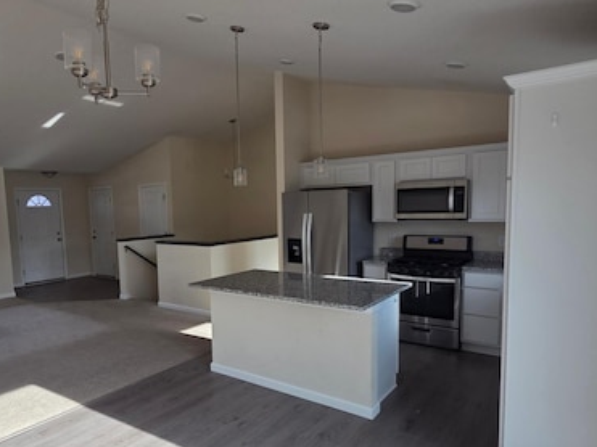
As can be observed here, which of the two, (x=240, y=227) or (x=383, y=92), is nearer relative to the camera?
(x=383, y=92)

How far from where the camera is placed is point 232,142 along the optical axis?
31.2 ft

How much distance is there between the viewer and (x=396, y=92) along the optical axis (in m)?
5.89

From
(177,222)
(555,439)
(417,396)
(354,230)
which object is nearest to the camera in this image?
(555,439)

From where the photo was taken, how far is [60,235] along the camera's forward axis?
9.25m

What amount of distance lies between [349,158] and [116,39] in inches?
120

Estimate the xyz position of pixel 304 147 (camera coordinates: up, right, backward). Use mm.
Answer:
(999, 42, -6258)

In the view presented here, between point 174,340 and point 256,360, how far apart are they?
1.68 meters

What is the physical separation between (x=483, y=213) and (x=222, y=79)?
382 cm

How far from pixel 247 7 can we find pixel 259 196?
19.4ft

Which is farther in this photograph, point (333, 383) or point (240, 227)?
point (240, 227)

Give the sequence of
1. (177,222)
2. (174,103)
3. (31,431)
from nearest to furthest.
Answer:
(31,431)
(174,103)
(177,222)

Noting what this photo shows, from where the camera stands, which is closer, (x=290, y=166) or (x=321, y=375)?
(x=321, y=375)

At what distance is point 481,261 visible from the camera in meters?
5.13

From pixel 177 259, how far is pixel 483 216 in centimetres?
415

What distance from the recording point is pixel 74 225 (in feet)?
31.2

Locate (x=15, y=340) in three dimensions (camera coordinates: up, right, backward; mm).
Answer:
(-1407, -3422, -5015)

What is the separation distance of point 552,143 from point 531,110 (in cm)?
18

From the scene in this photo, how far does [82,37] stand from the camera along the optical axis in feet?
7.75

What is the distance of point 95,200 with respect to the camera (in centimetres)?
966

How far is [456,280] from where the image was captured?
4.81 m

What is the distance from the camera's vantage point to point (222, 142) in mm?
9476

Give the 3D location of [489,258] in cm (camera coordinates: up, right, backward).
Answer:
(-40, 203, -525)
